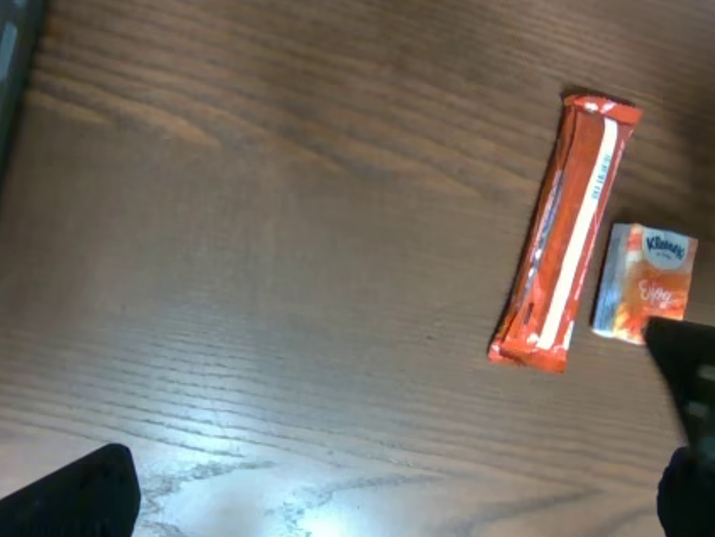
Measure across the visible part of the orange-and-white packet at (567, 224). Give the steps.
Actual span: about 17.7 cm
Endpoints: (525, 364), (605, 99)
Apparent span = sqrt((605 - 525)^2 + (364 - 99)^2) = 277 px
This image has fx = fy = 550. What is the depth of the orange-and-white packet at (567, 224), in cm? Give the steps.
Distance from the camera = focal length * actual span / apparent span = 550 * 17.7 / 277 = 35.1 cm
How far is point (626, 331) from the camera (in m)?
0.352
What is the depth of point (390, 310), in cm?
34.7
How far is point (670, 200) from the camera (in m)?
0.382
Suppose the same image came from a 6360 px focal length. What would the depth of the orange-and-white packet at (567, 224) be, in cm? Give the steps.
Distance from the camera = focal length * actual span / apparent span = 6360 * 17.7 / 277 = 406.4 cm
